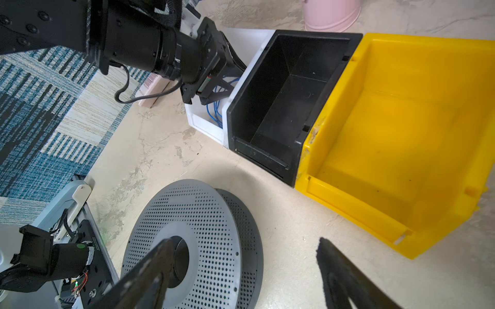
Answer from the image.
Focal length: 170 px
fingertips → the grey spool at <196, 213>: 15.4 centimeters
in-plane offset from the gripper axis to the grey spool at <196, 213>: 6.2 centimeters to the left and 8.5 centimeters down
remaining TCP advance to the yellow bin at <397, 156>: 12.0 centimeters
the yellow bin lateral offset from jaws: 18.5 centimeters to the right
